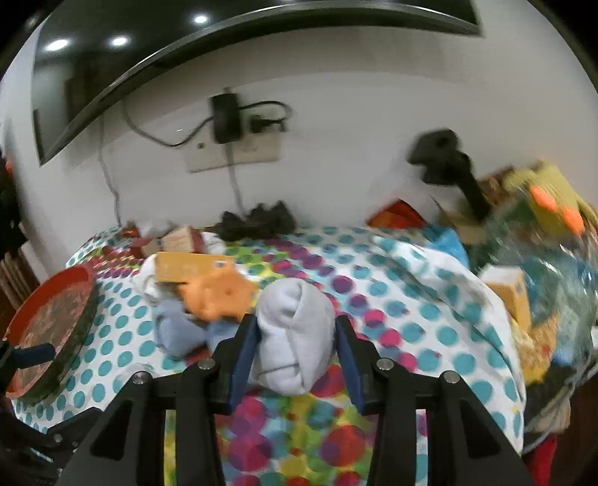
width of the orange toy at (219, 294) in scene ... 4 cm
